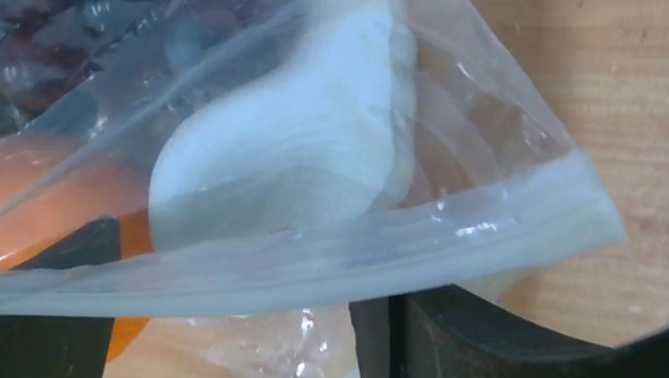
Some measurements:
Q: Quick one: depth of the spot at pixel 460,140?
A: About 15.4 cm
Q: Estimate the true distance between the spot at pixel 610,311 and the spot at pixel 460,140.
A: About 5.7 cm
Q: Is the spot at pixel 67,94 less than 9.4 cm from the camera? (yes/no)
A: No
